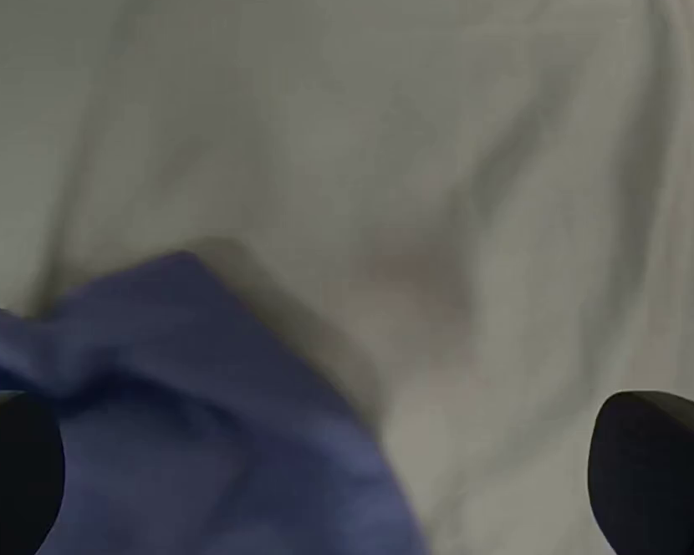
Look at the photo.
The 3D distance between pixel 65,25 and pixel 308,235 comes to 193 mm.
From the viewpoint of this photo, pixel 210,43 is 192 mm away.
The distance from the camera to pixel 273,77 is 184 mm.
